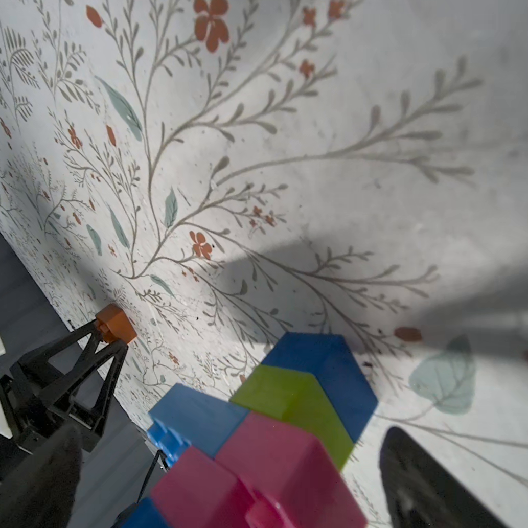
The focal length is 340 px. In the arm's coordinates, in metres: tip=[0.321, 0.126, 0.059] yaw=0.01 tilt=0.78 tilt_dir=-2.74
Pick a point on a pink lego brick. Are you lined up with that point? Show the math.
Pink lego brick: at (305, 509)
Where the gripper would land if lowered straight down: (336, 321)
Gap right in the image ≈ 0.021 m (measured in the arm's xy plane; from this camera angle, the point appears left of the landing spot)
Gap up in the image ≈ -0.002 m
Image right, in the arm's axes = (cos(yaw), sin(yaw)) = (cos(0.01), sin(0.01)) = (1.000, 0.010)
Image up, in the arm's axes = (-sin(yaw), cos(yaw)) = (-0.010, 1.000)
Move = gap right * image right + gap up * image up = 0.021 * (1.000, 0.010) + (-0.002) * (-0.010, 1.000) = (0.021, -0.002) m
Target = tip + move = (0.321, 0.126) + (0.021, -0.002) = (0.342, 0.124) m
Length of the move = sqrt(0.021^2 + (-0.002)^2) = 0.021 m
Lined up (within 0.02 m)? 0.021 >= 0.02, so no
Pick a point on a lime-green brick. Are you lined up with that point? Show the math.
Lime-green brick: at (284, 394)
Where the gripper would land if lowered straight down: (336, 321)
Gap right in the image ≈ -0.001 m
Gap up in the image ≈ -0.011 m
Image right, in the arm's axes = (cos(yaw), sin(yaw)) = (cos(0.01), sin(0.01)) = (1.000, 0.010)
Image up, in the arm's axes = (-sin(yaw), cos(yaw)) = (-0.010, 1.000)
Move = gap right * image right + gap up * image up = -0.001 * (1.000, 0.010) + (-0.011) * (-0.010, 1.000) = (-0.001, -0.011) m
Target = tip + move = (0.321, 0.126) + (-0.001, -0.011) = (0.320, 0.115) m
Length of the move = sqrt((-0.001)^2 + (-0.011)^2) = 0.011 m
Lined up (within 0.02 m)? 0.011 < 0.02, so yes
